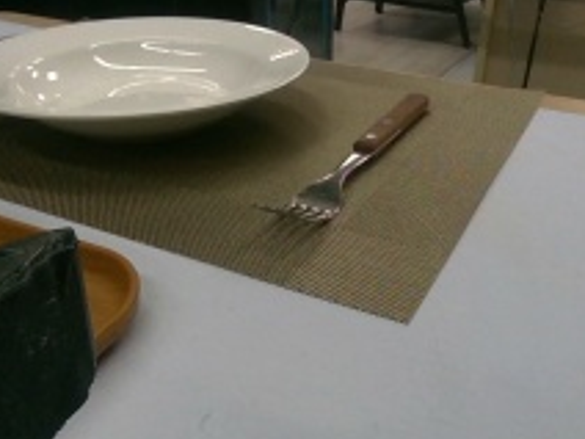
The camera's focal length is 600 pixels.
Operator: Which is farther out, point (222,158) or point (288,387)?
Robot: Point (222,158)
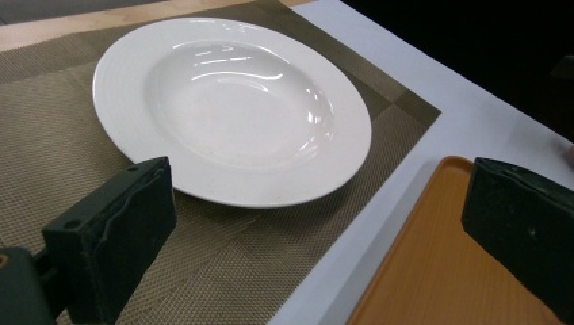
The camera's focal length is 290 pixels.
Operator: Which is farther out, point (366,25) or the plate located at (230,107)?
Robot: Point (366,25)
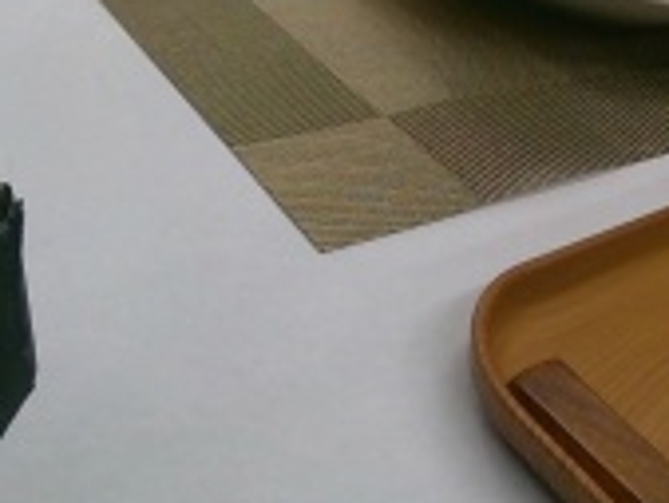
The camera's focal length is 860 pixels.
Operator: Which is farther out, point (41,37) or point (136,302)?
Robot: Point (41,37)
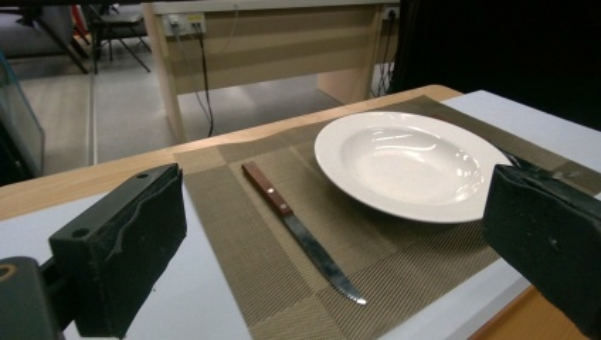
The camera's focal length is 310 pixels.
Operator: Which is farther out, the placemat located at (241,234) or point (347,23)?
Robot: Point (347,23)
